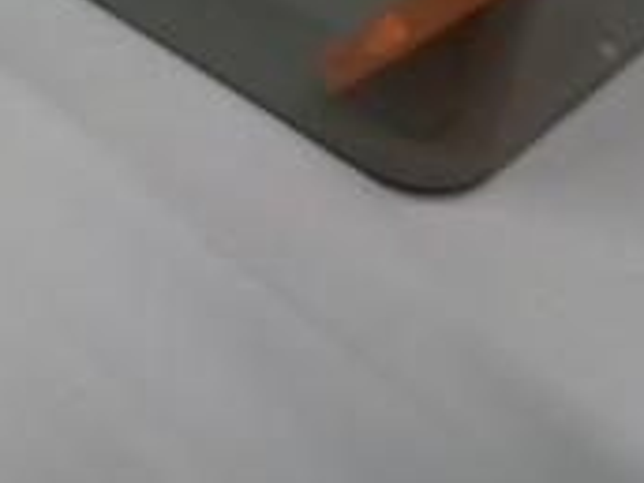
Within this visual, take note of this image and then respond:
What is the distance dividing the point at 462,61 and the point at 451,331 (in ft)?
0.187

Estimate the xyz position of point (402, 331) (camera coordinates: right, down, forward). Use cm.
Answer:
(1.7, 2.0, 17.9)

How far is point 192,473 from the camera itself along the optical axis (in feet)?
0.504

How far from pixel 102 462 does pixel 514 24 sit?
0.120 meters

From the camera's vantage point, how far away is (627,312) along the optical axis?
0.609 feet

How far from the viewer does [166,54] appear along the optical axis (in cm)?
24.0

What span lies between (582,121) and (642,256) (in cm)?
4.7

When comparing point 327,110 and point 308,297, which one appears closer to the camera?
point 308,297

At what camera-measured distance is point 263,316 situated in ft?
0.589

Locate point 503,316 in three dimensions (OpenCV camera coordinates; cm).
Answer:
(3.9, 1.7, 18.3)

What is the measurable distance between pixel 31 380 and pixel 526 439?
0.332 feet

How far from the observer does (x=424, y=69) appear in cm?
18.5

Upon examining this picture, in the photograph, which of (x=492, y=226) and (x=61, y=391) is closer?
(x=61, y=391)

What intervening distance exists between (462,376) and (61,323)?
0.286 ft

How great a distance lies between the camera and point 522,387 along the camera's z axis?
0.171 metres

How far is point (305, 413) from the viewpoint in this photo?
0.538ft

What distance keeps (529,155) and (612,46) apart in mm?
36

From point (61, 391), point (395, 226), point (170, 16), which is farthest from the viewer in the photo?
point (170, 16)

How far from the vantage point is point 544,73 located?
0.198 metres

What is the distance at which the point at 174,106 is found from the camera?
22.5 centimetres

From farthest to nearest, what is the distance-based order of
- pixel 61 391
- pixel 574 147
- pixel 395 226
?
pixel 574 147, pixel 395 226, pixel 61 391

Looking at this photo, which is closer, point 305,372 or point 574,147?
point 305,372

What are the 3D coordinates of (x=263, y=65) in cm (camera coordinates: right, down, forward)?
(-1.7, -5.0, 23.4)
